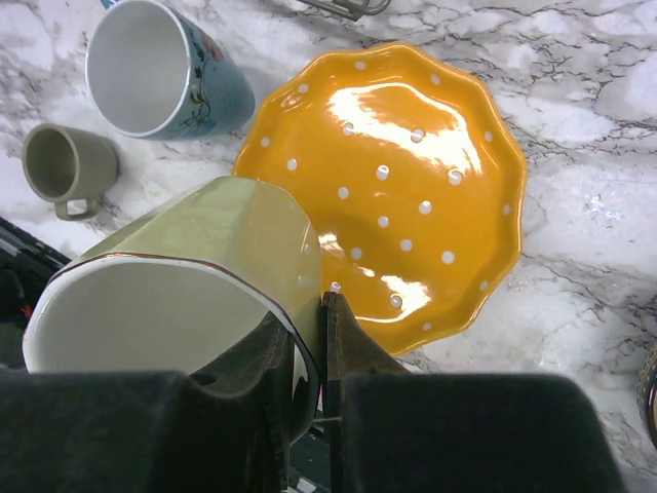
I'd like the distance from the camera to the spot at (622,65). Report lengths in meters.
0.256 m
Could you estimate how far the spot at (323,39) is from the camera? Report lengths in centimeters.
31.0 cm
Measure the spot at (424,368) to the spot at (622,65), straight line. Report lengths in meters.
0.252 m
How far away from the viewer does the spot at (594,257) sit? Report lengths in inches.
10.9 in
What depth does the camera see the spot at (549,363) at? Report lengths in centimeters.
29.5 cm
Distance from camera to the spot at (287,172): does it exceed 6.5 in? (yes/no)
yes
